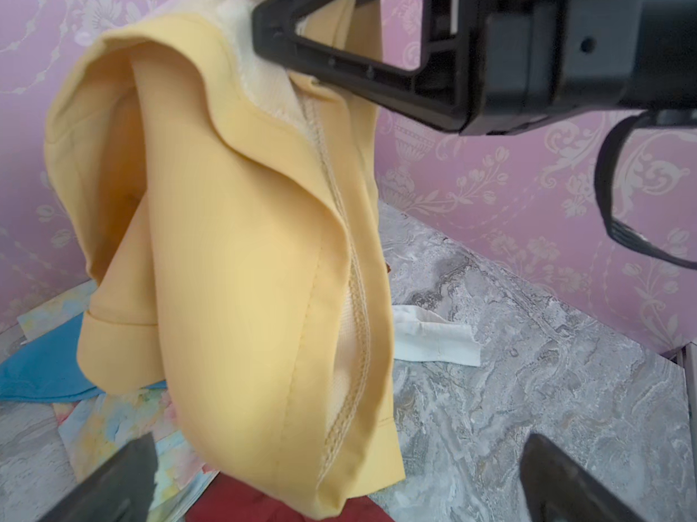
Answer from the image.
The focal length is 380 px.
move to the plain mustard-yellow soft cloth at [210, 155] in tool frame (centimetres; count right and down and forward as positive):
[-4, -6, 6]
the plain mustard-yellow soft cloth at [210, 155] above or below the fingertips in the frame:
above
